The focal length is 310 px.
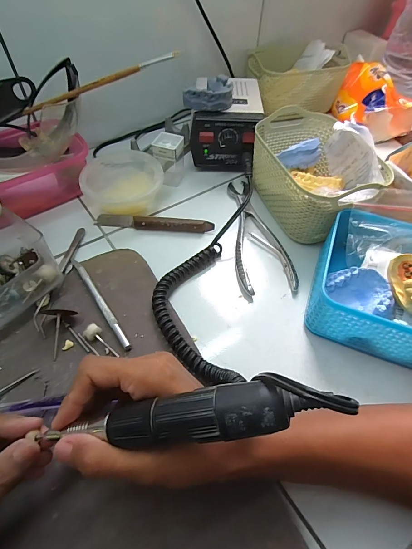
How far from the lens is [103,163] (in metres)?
0.42

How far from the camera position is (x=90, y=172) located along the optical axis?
405 millimetres

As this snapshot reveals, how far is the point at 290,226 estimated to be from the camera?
0.38m

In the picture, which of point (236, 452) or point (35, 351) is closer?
point (236, 452)

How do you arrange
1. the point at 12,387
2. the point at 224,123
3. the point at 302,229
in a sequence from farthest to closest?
1. the point at 224,123
2. the point at 302,229
3. the point at 12,387

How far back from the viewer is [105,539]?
0.711ft

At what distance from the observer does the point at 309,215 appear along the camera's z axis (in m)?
0.34

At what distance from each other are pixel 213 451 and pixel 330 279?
204 millimetres

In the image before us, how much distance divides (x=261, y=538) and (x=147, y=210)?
358mm

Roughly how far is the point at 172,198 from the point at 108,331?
8.58 inches

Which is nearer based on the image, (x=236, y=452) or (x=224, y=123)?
(x=236, y=452)

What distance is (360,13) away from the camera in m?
0.75

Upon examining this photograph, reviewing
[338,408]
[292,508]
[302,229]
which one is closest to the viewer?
[338,408]

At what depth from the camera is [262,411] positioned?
0.526 ft

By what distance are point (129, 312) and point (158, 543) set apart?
188mm

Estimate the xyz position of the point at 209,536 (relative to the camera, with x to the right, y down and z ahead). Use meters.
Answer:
(0.002, 0.187, 0.221)

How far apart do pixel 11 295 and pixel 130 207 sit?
175mm

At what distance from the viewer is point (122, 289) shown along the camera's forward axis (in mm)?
339

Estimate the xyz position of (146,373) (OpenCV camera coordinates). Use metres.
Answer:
(-0.038, 0.064, 0.200)

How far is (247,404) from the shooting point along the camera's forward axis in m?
0.16

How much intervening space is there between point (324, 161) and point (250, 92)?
147 mm

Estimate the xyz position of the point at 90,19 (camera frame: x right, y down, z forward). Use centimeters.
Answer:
(-21.4, -47.2, 57.3)

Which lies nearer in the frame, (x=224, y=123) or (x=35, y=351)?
(x=35, y=351)
